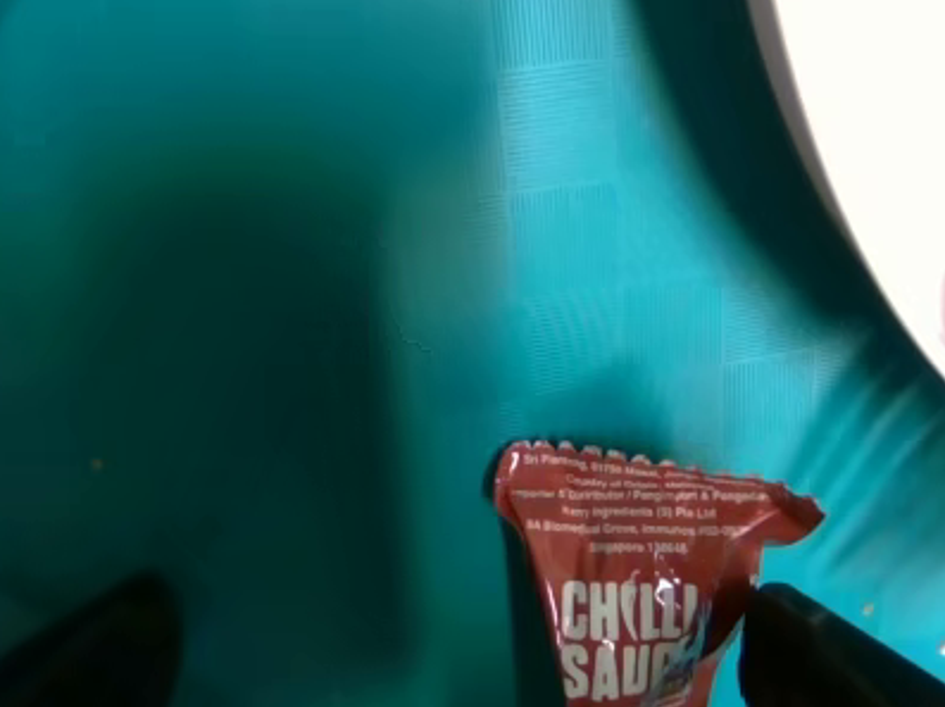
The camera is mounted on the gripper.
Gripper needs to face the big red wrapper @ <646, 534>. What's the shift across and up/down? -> Move 2.1 centimetres right and 1.5 centimetres up to align with the big red wrapper @ <646, 534>.
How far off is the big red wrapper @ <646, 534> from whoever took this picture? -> I'd estimate 8.6 centimetres.
